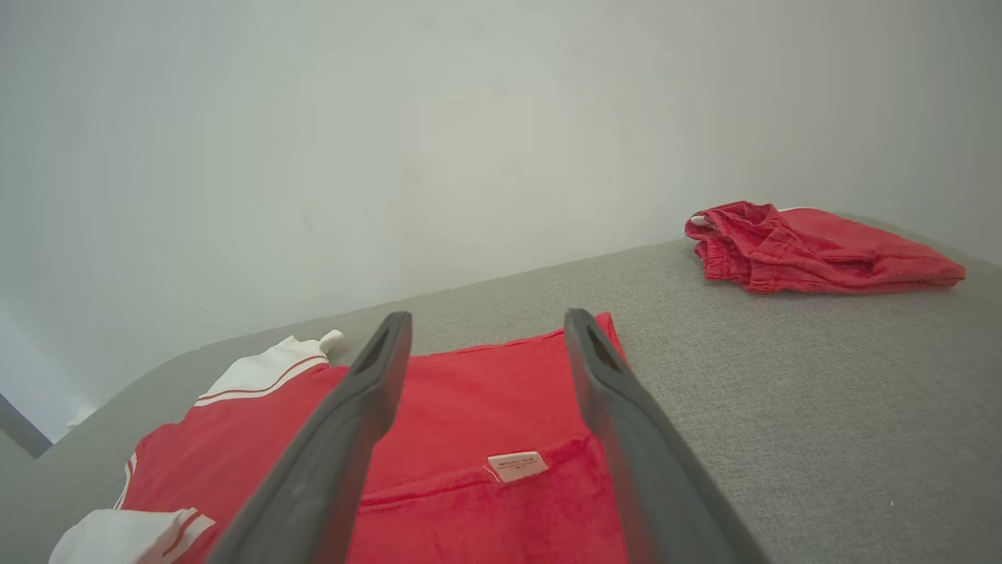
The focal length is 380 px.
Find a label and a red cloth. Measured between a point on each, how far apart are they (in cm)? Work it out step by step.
Label: at (520, 464), depth ~ 20.2 cm
Red cloth: at (798, 249), depth ~ 28.7 cm
Offset in the image plane ~ 25.4 cm
Depth offset = 28.7 - 20.2 = 8.5 cm
Total distance = sqrt(offset in the image plane**2 + depth offset**2) = sqrt(25.4**2 + 8.5**2) = 26.8 cm
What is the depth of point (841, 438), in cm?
19.5
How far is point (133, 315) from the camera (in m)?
0.800
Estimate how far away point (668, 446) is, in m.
0.066
